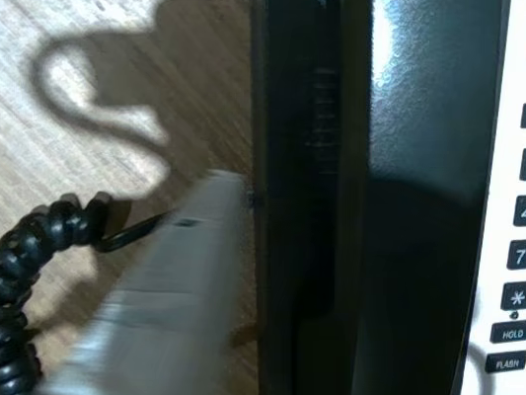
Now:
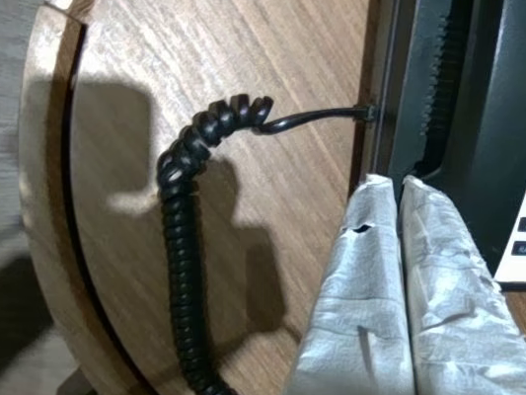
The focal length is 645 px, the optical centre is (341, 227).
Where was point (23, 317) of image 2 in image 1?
hidden
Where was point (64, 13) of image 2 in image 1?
out of view
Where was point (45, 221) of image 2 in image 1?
out of view
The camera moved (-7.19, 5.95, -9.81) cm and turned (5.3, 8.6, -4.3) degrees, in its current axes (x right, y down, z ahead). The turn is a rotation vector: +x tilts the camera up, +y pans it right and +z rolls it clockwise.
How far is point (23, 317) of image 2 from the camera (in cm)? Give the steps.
Same point in image 1: hidden, so can't triangulate
Depth by eye ~ 86.0 cm
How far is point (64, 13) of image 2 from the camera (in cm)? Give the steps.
Same point in image 1: out of view, so can't triangulate
Depth by eye ~ 26.0 cm
